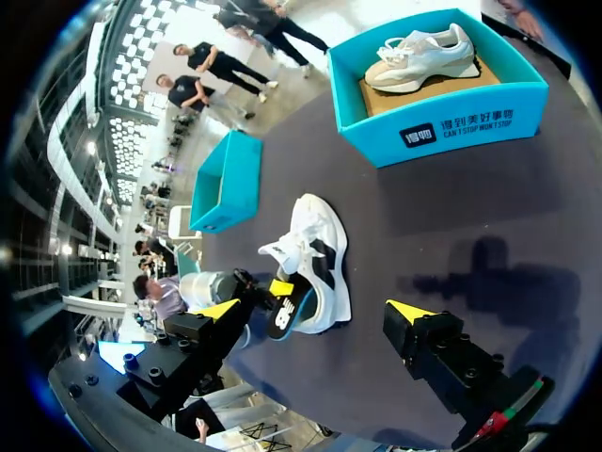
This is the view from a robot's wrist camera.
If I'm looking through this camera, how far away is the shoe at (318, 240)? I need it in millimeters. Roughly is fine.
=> 374 mm
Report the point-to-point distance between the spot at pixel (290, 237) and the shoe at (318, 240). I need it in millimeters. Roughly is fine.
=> 58 mm
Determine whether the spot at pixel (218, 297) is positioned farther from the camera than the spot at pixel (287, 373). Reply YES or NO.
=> NO
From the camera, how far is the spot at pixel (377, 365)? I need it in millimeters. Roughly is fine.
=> 311 mm
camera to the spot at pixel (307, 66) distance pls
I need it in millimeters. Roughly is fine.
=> 1950 mm
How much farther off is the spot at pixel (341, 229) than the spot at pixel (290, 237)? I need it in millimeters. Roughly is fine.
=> 54 mm
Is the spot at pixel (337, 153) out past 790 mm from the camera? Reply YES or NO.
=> NO
